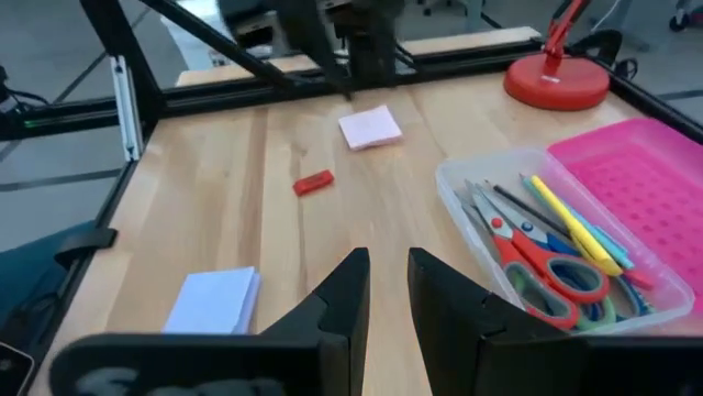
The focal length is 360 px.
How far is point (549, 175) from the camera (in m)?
0.39
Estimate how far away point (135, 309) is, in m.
0.33
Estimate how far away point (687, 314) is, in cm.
25.8
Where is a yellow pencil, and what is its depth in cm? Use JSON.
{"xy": [584, 240], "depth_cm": 32.2}
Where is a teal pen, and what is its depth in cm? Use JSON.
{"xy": [616, 251], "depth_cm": 31.0}
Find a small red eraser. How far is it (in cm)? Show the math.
Location: (321, 179)
Edges: (294, 190), (332, 174)
Size in pixels = √((332 − 294)² + (190 − 174)²) = 41 px
True size ≈ 5.0 cm
Distance = focal length × true size ÷ size in pixels = 360 × 5.0 ÷ 41 = 43.9 cm
